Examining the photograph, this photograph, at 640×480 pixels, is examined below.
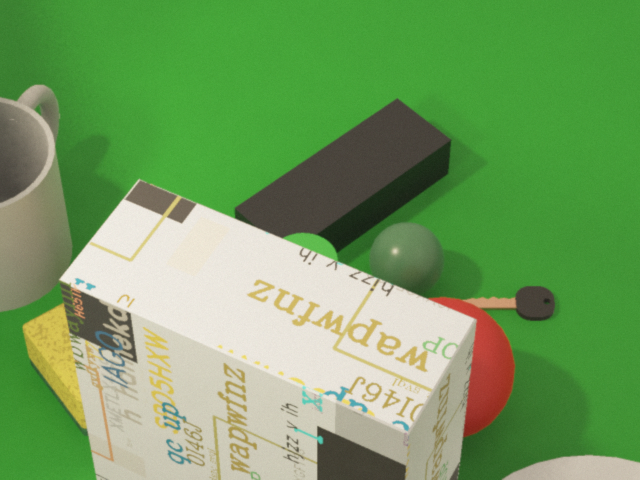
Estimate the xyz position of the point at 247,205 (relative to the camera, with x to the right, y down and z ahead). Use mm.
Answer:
(-39, -18, 926)

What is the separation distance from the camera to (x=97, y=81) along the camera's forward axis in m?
1.024

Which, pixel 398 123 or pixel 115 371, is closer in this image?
pixel 115 371

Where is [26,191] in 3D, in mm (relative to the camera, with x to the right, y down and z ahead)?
(-146, -24, 863)

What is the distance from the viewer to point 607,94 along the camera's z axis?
40.08 inches

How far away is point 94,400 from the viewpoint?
750 millimetres

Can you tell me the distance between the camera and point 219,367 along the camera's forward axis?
67.7 centimetres

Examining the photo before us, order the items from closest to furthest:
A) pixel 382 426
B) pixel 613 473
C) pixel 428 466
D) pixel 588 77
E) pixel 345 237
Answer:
pixel 382 426
pixel 428 466
pixel 613 473
pixel 345 237
pixel 588 77

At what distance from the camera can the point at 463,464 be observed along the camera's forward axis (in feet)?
2.815

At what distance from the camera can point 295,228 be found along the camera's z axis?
916 millimetres

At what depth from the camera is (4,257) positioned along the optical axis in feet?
2.903

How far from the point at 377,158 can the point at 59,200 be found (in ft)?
0.575

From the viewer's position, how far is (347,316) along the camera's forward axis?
67.8cm

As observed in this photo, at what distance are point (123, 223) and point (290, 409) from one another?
0.347 feet

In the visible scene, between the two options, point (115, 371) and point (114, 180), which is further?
point (114, 180)

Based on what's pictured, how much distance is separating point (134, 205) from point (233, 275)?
0.182ft

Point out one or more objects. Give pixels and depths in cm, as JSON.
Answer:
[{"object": "key", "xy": [522, 303], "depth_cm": 91.6}, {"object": "block", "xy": [353, 179], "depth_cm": 93.8}]

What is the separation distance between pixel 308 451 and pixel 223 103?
366 millimetres
